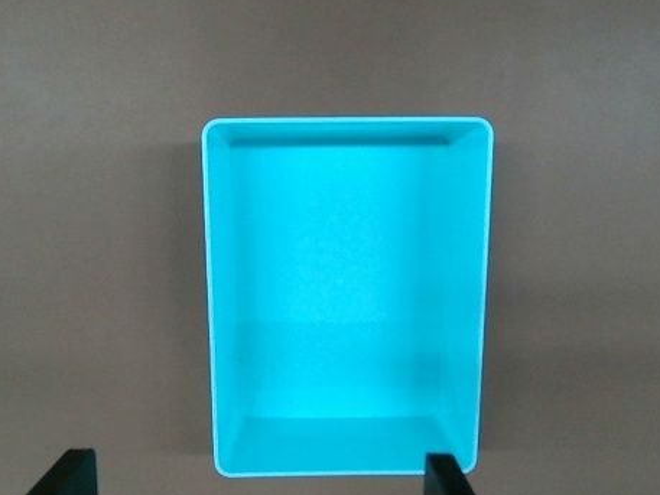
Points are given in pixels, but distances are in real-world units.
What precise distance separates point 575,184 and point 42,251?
549 mm

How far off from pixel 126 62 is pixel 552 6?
1.367 ft

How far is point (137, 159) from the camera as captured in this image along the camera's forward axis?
1.811ft

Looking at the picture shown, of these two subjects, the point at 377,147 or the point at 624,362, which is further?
the point at 624,362

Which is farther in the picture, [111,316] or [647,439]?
[647,439]

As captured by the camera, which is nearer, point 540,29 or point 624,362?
point 540,29

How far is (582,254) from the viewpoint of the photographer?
589 mm

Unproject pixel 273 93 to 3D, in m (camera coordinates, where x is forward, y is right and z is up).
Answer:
(0.550, -0.056, 0.151)

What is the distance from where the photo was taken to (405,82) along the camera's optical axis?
1.822ft

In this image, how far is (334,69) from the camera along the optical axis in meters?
0.550

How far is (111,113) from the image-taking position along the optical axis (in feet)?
1.786

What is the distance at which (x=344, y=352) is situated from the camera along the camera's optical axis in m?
0.586

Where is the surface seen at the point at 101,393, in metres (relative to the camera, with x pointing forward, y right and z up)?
(0.584, -0.245, -0.157)

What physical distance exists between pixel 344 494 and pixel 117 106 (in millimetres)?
477

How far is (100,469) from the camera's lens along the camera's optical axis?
596 millimetres

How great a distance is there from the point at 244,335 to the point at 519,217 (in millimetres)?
307

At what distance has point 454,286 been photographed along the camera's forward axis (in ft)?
1.843

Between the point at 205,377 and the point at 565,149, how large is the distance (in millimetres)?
438

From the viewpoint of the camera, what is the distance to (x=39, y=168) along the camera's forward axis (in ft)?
1.798

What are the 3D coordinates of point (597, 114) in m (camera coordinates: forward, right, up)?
(0.570, 0.265, 0.132)

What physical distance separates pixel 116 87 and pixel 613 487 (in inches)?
26.85
